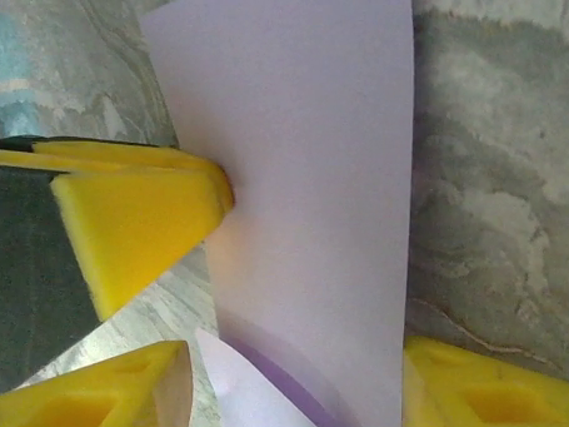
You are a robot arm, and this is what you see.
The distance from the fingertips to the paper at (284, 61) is 6.2 cm.
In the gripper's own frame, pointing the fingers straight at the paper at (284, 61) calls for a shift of 0.1 cm left and 4.8 cm up.
